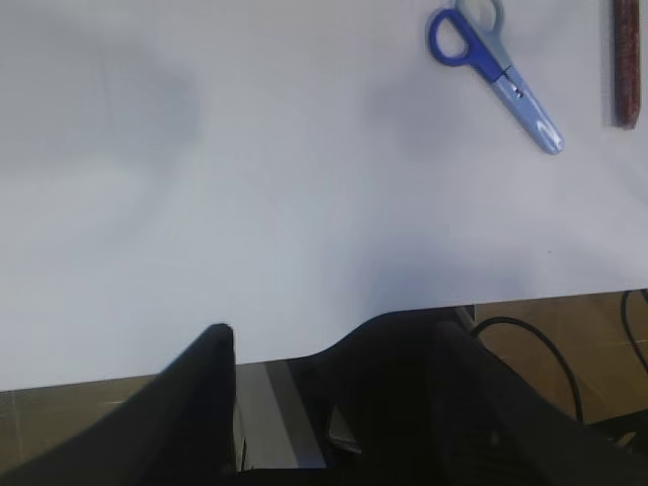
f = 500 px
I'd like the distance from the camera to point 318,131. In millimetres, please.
306

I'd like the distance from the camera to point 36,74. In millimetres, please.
267

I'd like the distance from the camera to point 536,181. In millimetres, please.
347

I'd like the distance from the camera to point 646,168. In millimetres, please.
365

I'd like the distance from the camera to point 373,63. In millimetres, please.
307

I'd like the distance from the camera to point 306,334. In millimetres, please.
328

